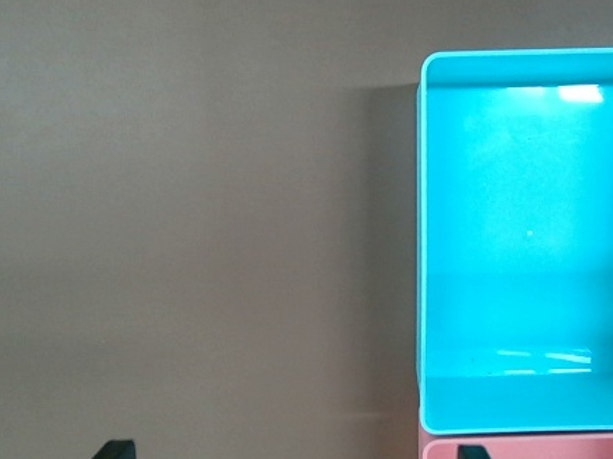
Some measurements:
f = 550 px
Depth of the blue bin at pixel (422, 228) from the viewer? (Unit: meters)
0.45 m.
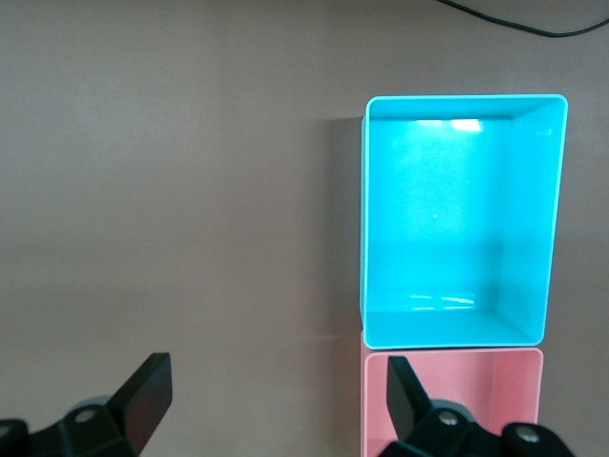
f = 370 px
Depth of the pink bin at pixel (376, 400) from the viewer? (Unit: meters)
0.60 m.
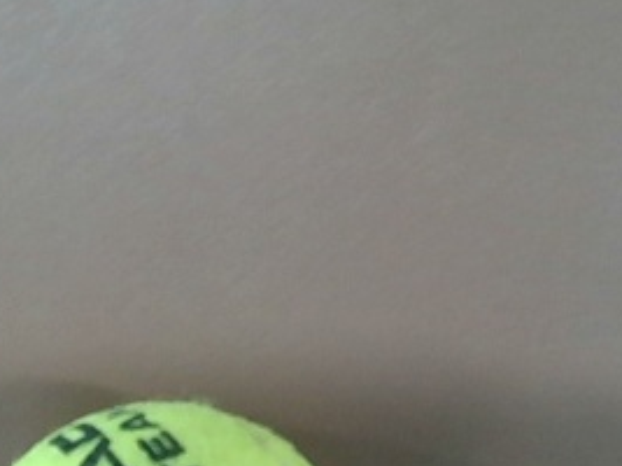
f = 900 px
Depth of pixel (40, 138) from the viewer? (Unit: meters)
0.16 m.
